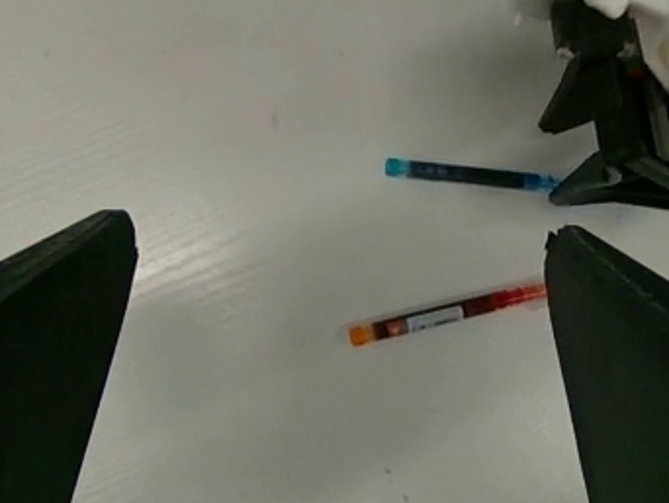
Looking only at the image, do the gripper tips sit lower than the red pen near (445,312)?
No.
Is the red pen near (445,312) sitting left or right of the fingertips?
Right, judging by the image.
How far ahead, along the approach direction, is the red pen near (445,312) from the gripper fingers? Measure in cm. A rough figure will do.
Close to 10 cm.
